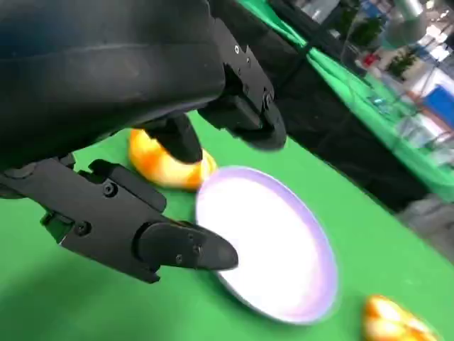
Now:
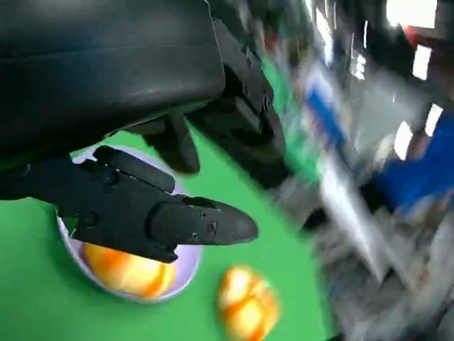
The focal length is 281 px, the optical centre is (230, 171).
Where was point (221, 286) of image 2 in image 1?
[365, 316]
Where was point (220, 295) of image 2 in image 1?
[366, 325]
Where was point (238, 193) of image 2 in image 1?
[367, 210]
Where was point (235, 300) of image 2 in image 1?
[390, 334]
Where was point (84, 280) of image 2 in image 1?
[223, 292]
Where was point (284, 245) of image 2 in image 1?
[436, 273]
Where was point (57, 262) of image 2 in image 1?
[198, 271]
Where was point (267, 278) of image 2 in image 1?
[421, 312]
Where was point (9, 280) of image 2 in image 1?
[161, 283]
